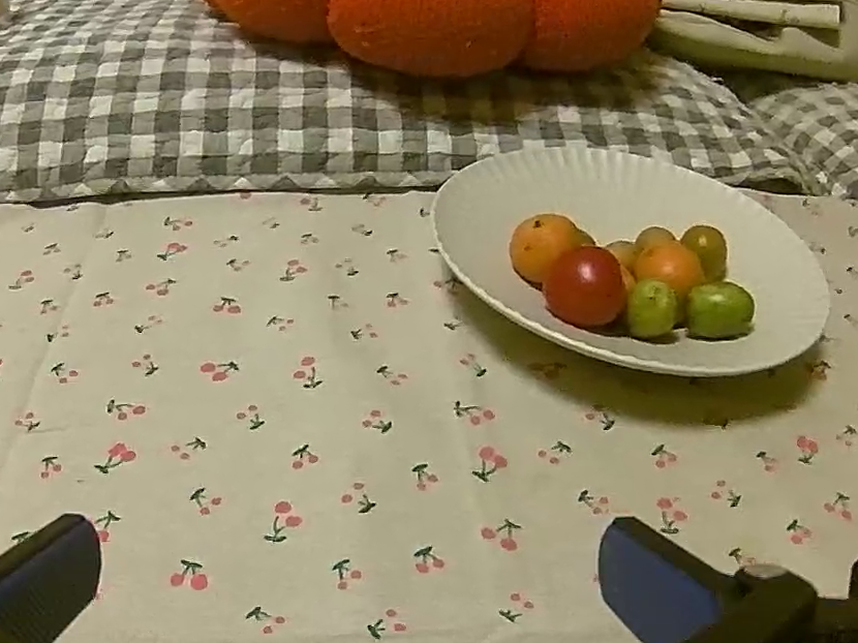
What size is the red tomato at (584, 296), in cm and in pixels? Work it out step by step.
True size ≈ 3.7 cm
Edge pixels: (584, 246), (584, 327)
Size in pixels = 327 - 246 = 81 px
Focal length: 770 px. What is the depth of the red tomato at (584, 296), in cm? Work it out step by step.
Depth = focal length × true size / size in pixels = 770 × 3.7 / 81 = 35.2 cm
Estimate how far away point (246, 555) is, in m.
0.271
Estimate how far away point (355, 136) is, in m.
0.471
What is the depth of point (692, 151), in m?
0.485
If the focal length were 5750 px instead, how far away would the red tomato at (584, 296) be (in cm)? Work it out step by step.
Depth = focal length × true size / size in pixels = 5750 × 3.7 / 81 = 262.7 cm
